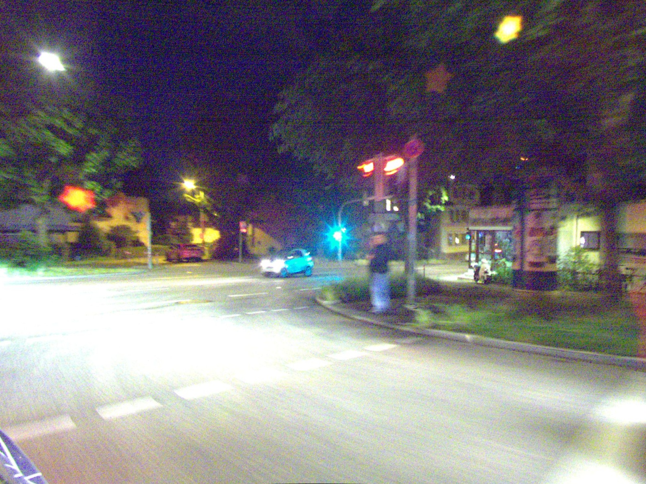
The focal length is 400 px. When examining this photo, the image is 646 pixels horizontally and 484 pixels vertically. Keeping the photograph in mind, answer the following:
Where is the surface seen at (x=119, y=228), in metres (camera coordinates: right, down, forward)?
(-24.82, -1.61, 48.88)

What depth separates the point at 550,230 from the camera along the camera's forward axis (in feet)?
41.2

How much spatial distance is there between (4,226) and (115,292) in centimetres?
2252

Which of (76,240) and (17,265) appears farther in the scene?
(76,240)

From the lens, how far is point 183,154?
4154cm

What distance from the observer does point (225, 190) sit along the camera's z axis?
39927 mm

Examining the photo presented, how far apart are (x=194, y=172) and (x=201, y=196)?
7.78 ft

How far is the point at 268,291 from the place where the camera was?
13.8 meters

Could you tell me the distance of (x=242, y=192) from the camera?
40.8 metres

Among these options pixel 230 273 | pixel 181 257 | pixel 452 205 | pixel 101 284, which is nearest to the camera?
pixel 101 284

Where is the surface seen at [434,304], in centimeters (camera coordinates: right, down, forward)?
(286, 156, 1043)

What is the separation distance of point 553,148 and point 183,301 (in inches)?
1193

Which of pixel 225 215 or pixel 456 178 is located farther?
pixel 225 215

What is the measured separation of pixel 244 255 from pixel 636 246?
93.4 ft

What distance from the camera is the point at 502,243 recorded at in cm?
2283

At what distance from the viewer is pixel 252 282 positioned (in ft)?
55.6

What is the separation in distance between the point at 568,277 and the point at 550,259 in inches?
165

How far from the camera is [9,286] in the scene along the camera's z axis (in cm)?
1359

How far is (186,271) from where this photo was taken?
22639mm

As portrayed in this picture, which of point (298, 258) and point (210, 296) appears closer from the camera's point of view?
point (210, 296)

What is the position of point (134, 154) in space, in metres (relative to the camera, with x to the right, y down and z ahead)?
(-9.77, -4.39, 20.72)

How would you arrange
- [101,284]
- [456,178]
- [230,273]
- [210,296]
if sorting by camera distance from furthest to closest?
1. [230,273]
2. [456,178]
3. [101,284]
4. [210,296]

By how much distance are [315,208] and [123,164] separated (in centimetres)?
2014
